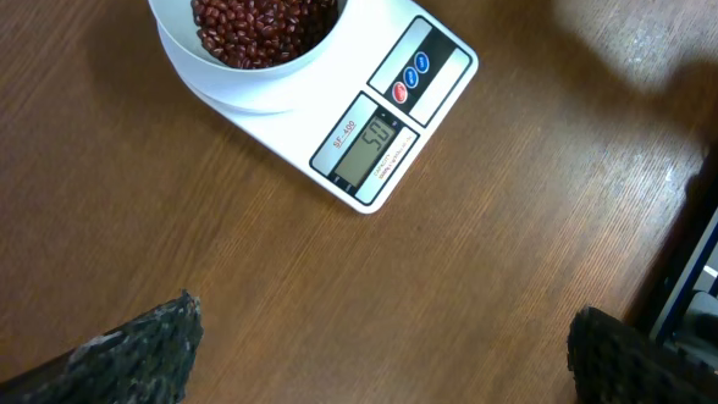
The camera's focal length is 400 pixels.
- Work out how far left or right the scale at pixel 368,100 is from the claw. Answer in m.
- Left: 0.017 m
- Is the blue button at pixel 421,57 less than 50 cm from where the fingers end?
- Yes
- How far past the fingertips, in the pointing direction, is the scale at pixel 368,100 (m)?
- 0.223 m
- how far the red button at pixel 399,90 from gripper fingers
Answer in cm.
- 23.1 cm
